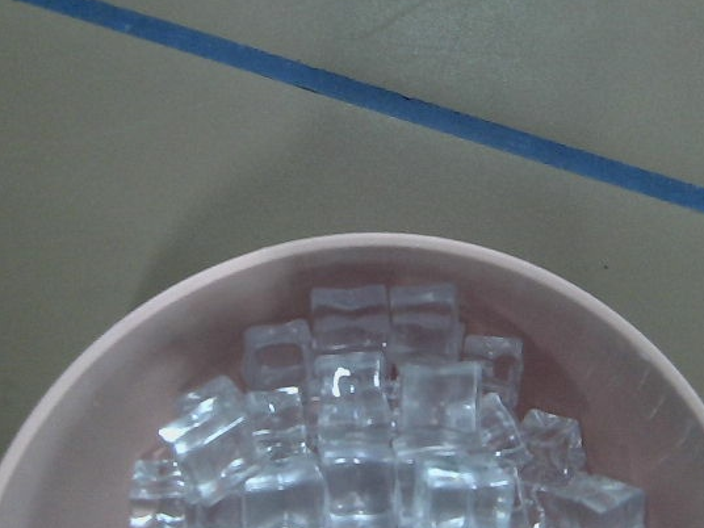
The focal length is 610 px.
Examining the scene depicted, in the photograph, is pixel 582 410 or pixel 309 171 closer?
pixel 582 410

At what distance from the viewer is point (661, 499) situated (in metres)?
0.179

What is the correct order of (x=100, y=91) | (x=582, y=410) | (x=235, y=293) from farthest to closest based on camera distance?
(x=100, y=91), (x=582, y=410), (x=235, y=293)

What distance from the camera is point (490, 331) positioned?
19.9cm

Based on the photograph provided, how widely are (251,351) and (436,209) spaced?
0.321 ft

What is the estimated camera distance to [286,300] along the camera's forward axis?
187 millimetres

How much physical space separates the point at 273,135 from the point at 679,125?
0.169 meters

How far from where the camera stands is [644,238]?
0.251m

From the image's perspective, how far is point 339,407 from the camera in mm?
190

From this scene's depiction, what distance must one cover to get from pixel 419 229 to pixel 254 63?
0.096m

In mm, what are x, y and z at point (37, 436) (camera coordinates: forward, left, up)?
(148, 77, -42)

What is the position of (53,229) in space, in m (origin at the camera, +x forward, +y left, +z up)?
(0.247, 0.121, 0.014)

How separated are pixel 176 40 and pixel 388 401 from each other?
17.0 centimetres

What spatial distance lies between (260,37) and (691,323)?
214 millimetres

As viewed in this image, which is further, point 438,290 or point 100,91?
point 100,91

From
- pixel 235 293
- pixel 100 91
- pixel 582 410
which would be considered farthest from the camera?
pixel 100 91

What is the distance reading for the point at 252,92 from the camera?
250 millimetres

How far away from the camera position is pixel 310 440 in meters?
0.192

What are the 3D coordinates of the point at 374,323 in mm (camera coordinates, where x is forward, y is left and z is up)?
(192, -7, -19)

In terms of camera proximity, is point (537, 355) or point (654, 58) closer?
point (537, 355)

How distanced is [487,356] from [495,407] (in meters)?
0.017

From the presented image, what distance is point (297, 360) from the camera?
19.7 cm

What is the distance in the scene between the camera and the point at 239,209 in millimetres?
248
